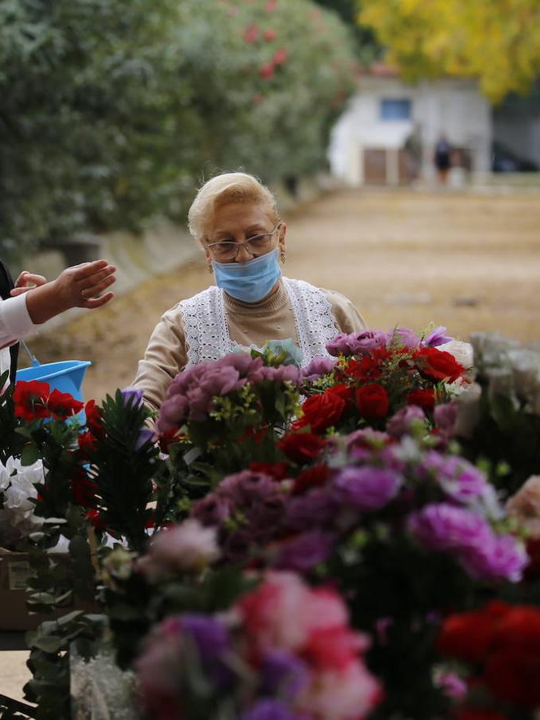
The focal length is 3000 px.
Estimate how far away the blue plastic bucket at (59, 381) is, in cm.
789.8
